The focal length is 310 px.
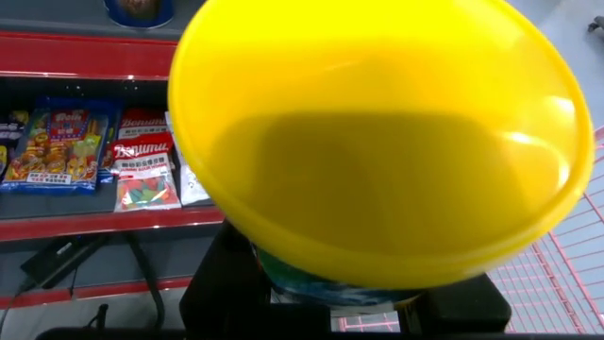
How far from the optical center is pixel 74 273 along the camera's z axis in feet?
3.02

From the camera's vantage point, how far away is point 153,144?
67.1 cm

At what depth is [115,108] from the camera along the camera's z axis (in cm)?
72.8

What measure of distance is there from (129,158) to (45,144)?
0.557ft

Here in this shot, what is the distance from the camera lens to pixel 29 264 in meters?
0.88

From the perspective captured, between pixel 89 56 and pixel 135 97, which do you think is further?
pixel 135 97

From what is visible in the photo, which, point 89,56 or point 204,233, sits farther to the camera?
point 204,233

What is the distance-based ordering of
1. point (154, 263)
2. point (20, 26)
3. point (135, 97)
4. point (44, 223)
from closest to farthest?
point (20, 26) → point (44, 223) → point (135, 97) → point (154, 263)

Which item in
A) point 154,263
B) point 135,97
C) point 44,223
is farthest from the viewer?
point 154,263

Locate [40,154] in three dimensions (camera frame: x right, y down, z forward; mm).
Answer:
(-526, -35, 629)

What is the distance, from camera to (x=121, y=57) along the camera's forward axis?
0.33m

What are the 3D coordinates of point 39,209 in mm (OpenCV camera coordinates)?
(-508, 74, 606)

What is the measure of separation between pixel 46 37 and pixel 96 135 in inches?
16.50

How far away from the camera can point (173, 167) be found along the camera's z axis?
0.67 m

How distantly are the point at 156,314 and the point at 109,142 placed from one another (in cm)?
55.8

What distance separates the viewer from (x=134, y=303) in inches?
37.12

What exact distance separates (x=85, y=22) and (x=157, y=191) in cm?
39.9

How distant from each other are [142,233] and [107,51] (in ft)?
2.68

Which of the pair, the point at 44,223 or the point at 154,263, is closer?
the point at 44,223

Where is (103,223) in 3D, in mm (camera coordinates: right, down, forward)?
(-398, 106, 630)

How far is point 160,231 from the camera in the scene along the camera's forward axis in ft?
3.33

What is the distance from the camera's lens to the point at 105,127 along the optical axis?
69.0cm

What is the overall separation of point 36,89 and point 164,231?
1.716 feet
